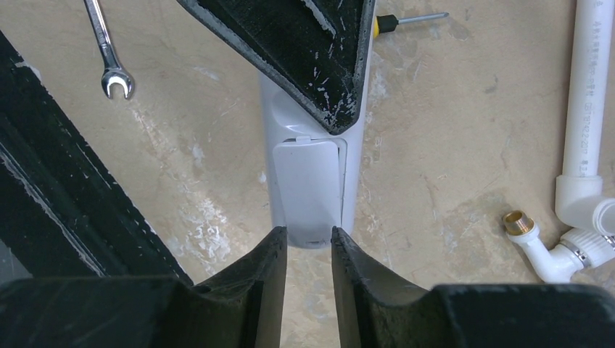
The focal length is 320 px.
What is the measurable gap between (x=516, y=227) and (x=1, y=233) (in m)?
0.46

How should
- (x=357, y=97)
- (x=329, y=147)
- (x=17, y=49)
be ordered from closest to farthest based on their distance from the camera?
(x=357, y=97) → (x=329, y=147) → (x=17, y=49)

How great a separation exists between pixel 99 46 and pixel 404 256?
327mm

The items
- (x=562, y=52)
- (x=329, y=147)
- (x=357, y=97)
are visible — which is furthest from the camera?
(x=562, y=52)

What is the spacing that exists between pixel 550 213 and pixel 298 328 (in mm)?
279

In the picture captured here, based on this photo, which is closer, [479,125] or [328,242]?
[328,242]

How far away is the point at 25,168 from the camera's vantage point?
0.27m

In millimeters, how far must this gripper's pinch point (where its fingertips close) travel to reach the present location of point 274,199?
23

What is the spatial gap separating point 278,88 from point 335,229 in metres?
0.06

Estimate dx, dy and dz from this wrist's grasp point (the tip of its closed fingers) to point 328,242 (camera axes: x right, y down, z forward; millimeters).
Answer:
(9, 4, 1)

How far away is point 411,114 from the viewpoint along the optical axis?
0.29 metres

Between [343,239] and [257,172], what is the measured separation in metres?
0.18

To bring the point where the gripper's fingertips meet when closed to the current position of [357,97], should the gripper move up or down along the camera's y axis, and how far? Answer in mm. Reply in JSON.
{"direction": "up", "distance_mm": 55}

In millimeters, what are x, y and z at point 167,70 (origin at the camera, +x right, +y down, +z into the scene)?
(-124, -91, 265)

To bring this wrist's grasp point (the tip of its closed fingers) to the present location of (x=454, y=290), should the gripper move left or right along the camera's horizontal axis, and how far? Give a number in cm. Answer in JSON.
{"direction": "right", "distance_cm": 1.7}

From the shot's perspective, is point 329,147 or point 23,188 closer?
point 329,147

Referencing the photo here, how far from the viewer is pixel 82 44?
0.26 m

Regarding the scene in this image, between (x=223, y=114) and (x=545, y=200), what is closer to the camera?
(x=223, y=114)

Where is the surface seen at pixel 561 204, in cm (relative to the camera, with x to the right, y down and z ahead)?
(23.9, 2.6, 30.0)

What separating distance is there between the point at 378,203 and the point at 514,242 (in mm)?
150

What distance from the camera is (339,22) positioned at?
9.7 cm

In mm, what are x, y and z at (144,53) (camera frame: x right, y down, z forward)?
(-142, -105, 262)

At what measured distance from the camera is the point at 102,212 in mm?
277

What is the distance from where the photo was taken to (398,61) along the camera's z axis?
28.2 cm

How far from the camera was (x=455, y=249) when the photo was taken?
0.31 meters

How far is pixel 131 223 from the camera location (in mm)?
281

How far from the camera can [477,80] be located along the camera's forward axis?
11.44 inches
